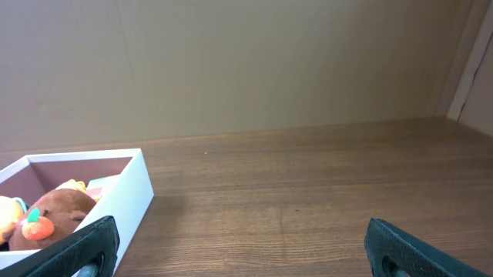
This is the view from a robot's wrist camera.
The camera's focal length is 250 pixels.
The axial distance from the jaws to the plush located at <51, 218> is 15.1 cm.
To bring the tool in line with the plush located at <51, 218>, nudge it left.
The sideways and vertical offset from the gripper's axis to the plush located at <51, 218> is 22.7 cm to the left and 13.7 cm down.
